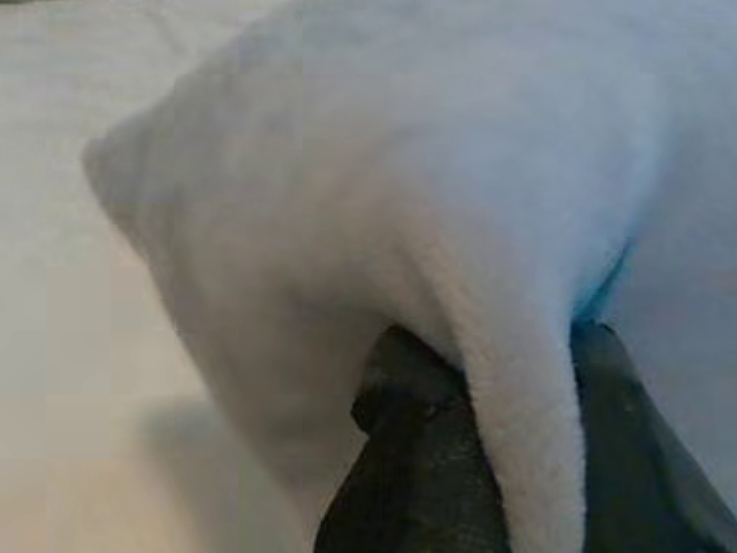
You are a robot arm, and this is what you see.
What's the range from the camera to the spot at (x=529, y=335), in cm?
About 6.7cm

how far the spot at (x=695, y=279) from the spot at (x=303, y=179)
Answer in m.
About 0.053m

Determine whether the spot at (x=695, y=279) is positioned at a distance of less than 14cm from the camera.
Yes

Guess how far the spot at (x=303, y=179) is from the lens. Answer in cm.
About 10.6cm

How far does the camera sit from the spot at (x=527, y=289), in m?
About 0.069m

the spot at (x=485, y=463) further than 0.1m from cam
No

